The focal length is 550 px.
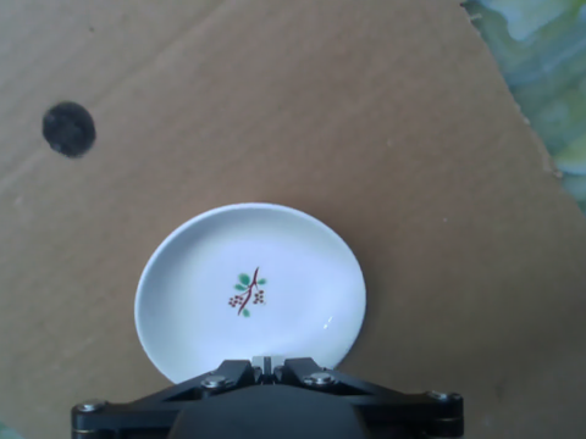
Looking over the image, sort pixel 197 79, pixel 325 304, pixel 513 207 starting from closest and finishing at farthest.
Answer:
pixel 197 79
pixel 325 304
pixel 513 207

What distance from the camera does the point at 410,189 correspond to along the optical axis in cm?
25.3

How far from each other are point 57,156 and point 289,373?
141mm

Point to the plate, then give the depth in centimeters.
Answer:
(249,296), 24.1 centimeters

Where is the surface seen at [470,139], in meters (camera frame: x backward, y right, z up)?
(-0.248, 0.079, 0.036)

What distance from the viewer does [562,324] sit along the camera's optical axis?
0.982ft

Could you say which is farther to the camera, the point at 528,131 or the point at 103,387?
the point at 103,387

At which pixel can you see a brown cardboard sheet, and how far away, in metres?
(374,134), 0.240 metres

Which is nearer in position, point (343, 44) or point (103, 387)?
point (343, 44)

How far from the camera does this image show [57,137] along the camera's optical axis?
0.726 feet

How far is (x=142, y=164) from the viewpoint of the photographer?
23.0 cm

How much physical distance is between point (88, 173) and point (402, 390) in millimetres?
196

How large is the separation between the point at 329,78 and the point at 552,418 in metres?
0.24

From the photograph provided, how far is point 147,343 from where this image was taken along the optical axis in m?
0.23

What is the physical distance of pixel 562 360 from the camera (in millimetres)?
309

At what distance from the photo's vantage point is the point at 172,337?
23.9 cm

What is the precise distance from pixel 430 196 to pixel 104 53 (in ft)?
0.50

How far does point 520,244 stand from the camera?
27.5 centimetres

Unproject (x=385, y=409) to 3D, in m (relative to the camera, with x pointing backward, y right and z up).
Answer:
(-0.120, 0.020, -0.041)
